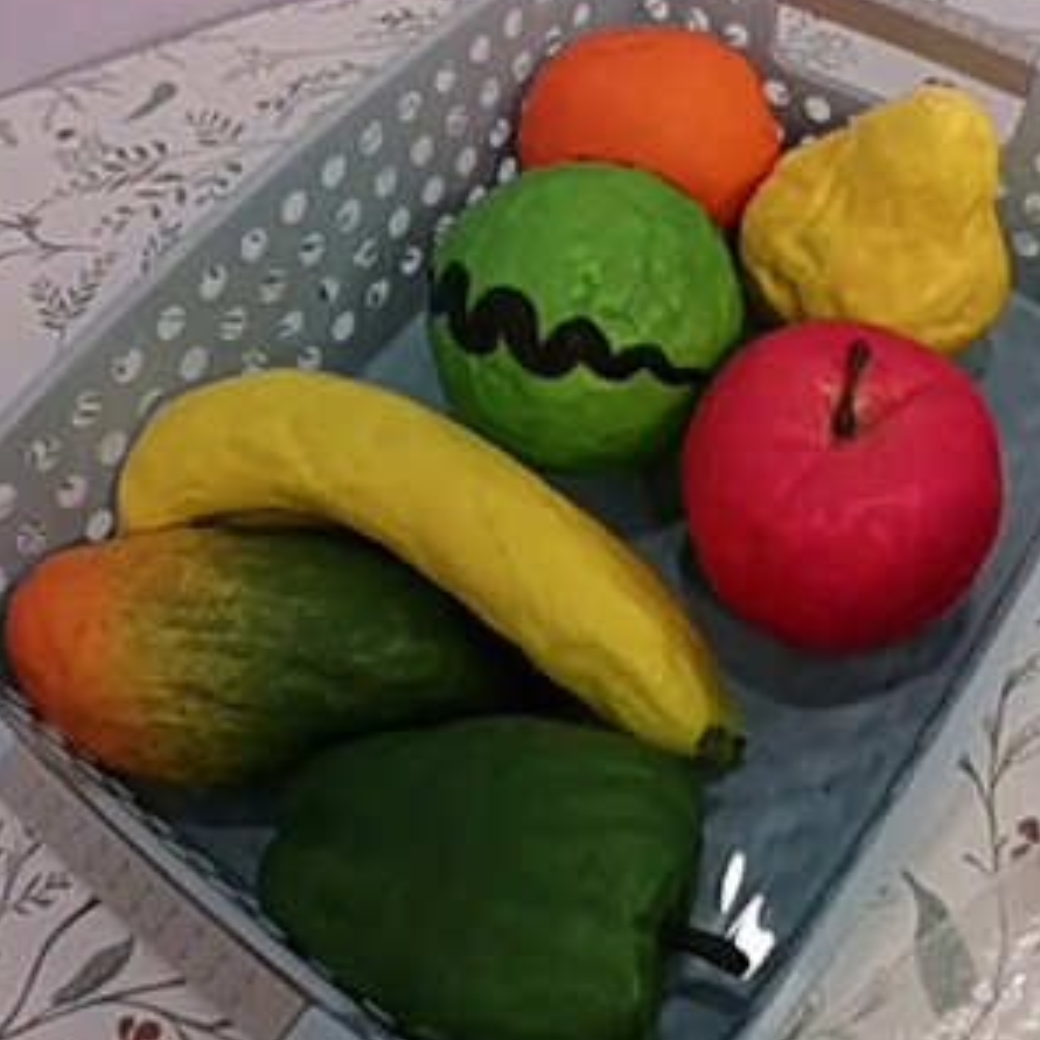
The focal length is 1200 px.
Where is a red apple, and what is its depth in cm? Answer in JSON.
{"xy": [842, 449], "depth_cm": 24.9}
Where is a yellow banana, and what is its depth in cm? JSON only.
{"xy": [264, 442], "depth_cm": 25.0}
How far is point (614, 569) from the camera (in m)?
0.245
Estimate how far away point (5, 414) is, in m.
0.240
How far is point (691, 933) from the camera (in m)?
0.228
